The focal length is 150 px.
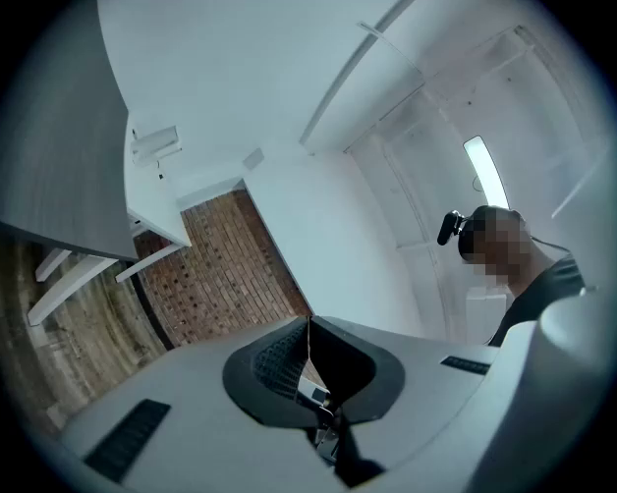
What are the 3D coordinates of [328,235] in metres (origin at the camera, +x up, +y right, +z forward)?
(0.121, 0.215, 1.576)

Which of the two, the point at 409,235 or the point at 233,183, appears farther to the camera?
the point at 409,235

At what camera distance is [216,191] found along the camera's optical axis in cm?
122.2

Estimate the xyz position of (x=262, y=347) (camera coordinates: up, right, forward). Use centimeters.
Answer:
(-5.2, -2.3, 6.6)

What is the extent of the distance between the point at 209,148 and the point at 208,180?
0.30 metres

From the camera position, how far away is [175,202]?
91.0cm

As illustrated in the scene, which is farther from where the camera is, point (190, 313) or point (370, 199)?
point (370, 199)

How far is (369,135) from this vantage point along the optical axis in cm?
159.9

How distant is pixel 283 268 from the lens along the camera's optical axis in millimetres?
1453

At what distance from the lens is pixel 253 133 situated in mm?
967

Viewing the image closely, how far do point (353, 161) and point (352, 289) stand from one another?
1.77 metres

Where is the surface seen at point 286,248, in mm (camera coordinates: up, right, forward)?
(-23, -204, 1358)

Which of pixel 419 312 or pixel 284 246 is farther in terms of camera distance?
pixel 419 312

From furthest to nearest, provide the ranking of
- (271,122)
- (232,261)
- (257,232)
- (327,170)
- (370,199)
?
1. (370,199)
2. (327,170)
3. (257,232)
4. (232,261)
5. (271,122)

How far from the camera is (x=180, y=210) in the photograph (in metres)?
1.09

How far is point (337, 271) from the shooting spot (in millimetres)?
1556

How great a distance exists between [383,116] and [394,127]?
0.20 m

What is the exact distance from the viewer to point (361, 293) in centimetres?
165.5

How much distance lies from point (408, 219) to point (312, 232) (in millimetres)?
1333

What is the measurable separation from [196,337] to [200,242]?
0.86 m

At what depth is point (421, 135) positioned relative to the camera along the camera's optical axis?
1218mm

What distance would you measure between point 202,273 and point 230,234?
0.43 m

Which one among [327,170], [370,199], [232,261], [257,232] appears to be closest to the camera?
[232,261]
